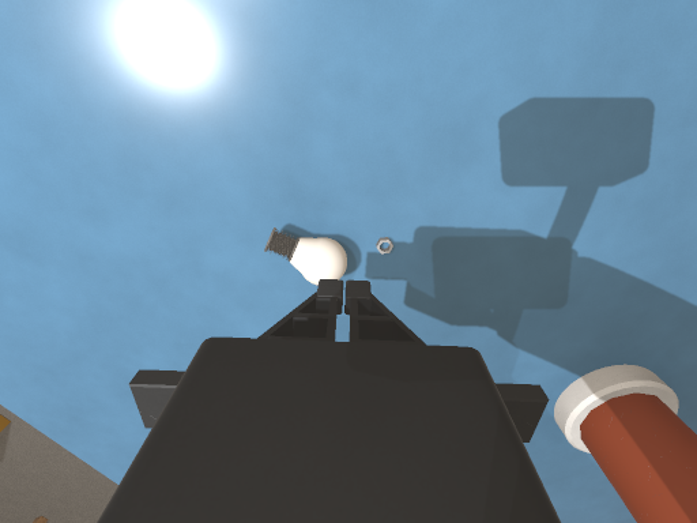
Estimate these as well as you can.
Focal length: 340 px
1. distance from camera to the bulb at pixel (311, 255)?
20.0 cm
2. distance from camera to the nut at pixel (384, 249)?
22.5 cm
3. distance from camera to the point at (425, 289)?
24.2 cm
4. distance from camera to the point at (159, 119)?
19.0 cm
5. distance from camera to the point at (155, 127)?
19.2 cm
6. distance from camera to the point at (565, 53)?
17.7 cm
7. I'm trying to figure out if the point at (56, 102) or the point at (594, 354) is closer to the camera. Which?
the point at (56, 102)
